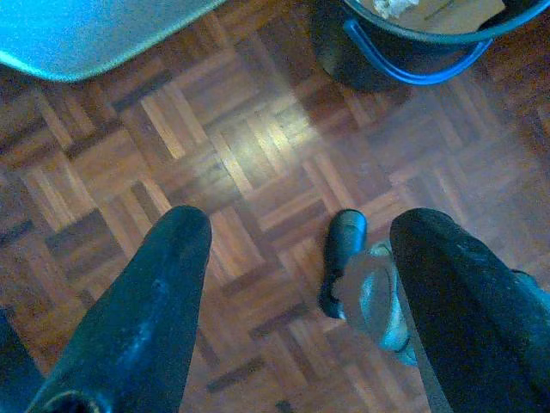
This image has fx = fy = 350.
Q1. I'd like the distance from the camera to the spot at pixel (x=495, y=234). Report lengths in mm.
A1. approx. 631 millimeters

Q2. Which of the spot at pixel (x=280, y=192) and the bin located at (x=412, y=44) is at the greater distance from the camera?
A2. the spot at pixel (x=280, y=192)

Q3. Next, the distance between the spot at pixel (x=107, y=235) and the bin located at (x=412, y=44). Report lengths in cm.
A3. approx. 59.3 centimeters

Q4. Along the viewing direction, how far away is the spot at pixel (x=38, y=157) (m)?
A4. approx. 0.654 meters

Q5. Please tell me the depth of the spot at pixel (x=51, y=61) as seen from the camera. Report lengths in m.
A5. approx. 0.533 meters

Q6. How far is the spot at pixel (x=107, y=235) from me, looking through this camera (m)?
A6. approx. 0.659 meters

